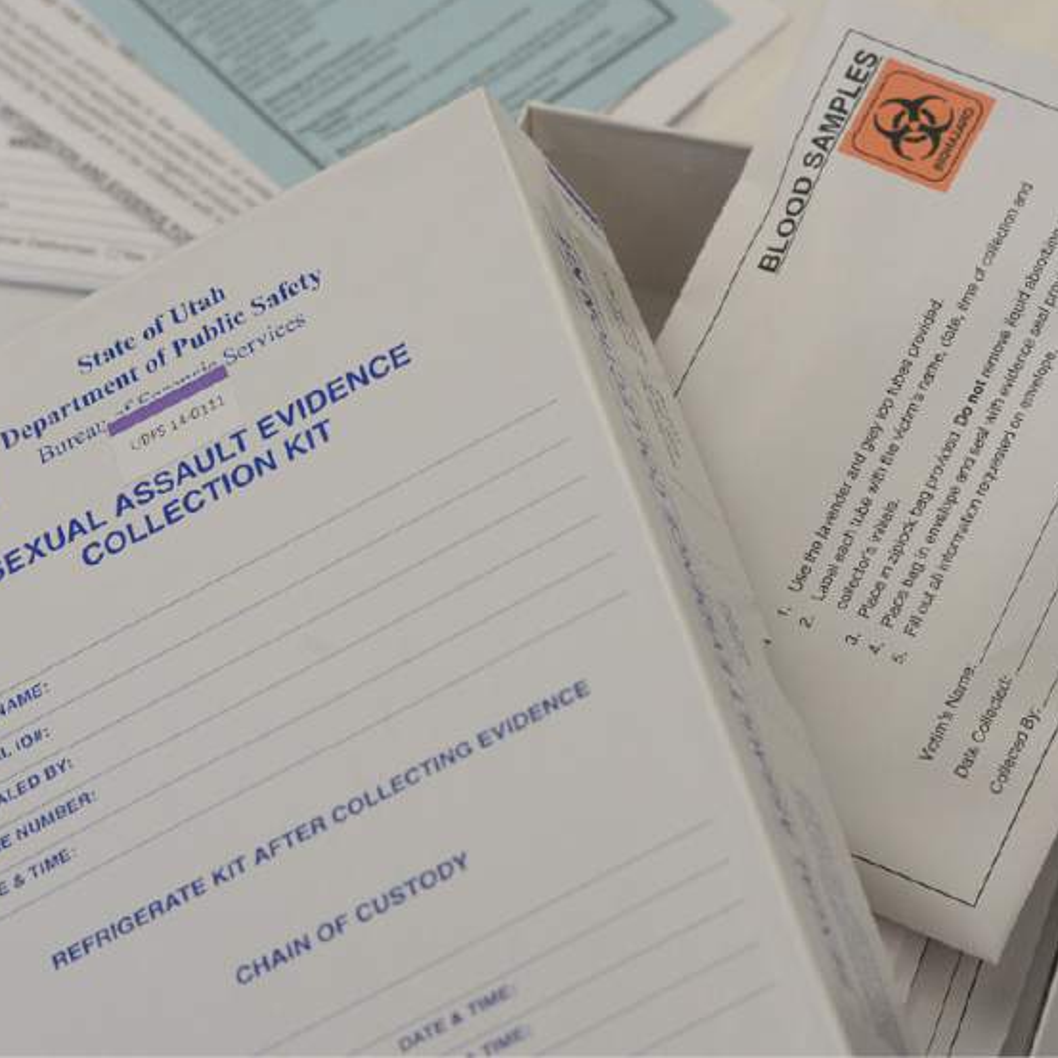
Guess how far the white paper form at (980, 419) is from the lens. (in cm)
about 48 cm
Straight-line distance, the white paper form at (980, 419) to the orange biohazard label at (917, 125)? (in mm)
about 66 mm
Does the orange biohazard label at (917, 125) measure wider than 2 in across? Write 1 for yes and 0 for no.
0
